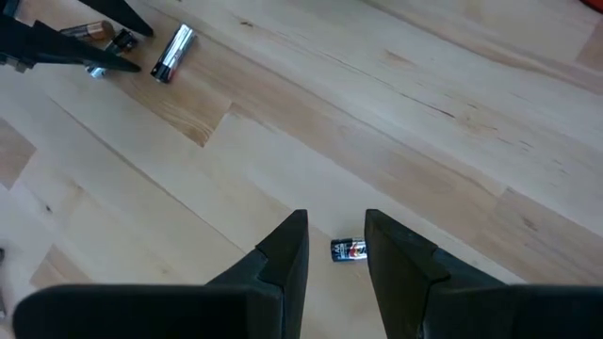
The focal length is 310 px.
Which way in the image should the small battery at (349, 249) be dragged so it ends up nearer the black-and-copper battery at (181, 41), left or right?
left

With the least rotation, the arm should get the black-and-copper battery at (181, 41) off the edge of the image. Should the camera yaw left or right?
right

